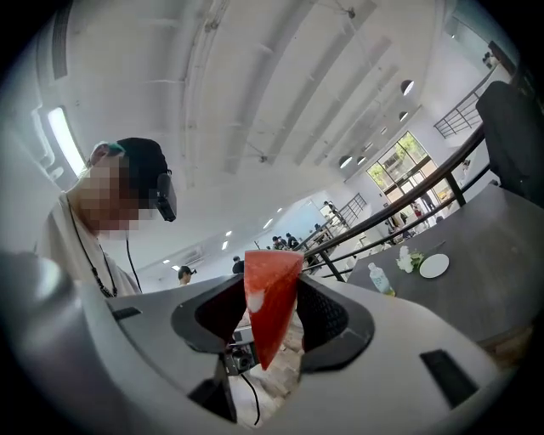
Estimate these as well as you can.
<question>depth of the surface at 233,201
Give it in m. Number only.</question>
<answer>3.04</answer>
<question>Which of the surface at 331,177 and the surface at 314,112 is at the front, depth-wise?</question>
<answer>surface at 314,112</answer>
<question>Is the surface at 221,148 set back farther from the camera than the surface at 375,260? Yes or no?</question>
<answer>yes</answer>
